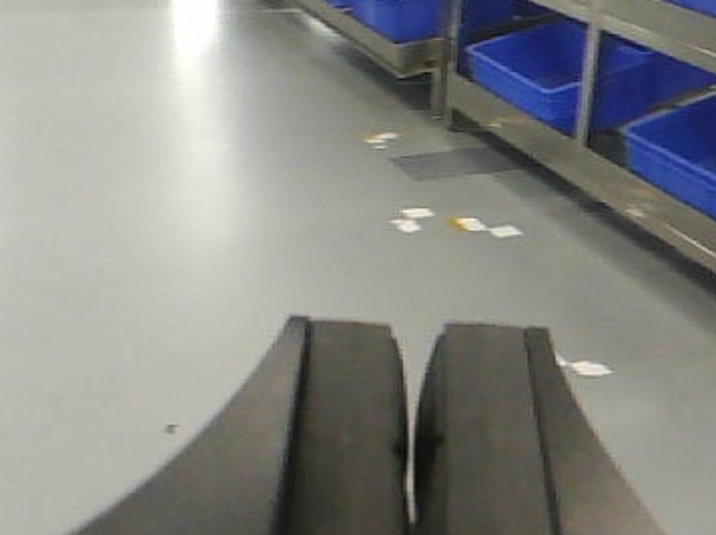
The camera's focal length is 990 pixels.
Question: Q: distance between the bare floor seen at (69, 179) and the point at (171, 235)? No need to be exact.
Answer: 0.4m

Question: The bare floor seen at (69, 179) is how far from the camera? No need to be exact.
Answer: 2.5m

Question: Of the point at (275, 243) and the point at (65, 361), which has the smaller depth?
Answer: the point at (65, 361)

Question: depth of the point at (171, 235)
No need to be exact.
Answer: 2.2m

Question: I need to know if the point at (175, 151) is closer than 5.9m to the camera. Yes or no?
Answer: yes

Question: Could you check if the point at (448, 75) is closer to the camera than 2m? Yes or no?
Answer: no

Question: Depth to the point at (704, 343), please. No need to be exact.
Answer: 1.8m

